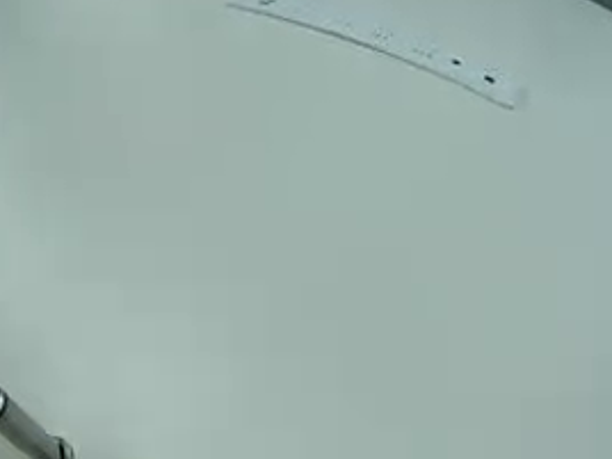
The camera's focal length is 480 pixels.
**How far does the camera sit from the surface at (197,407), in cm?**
Its depth is about 17.9 cm.

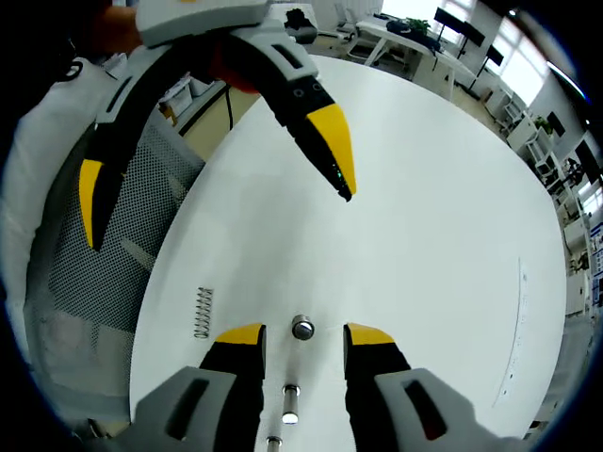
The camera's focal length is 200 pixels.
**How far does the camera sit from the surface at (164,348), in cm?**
Its depth is about 15.6 cm.

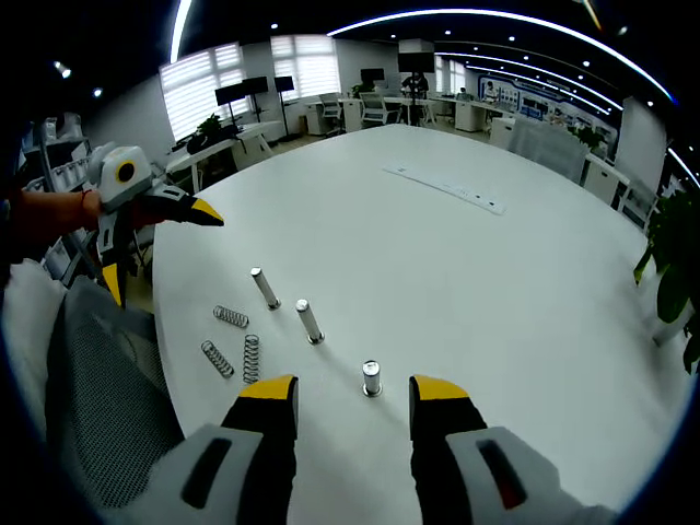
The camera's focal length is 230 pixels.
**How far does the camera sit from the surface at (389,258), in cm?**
Its depth is about 30.8 cm.

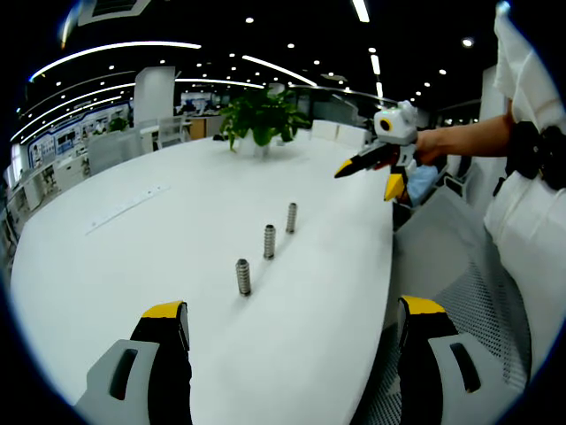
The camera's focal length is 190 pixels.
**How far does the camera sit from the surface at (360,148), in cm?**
Its depth is about 136.3 cm.

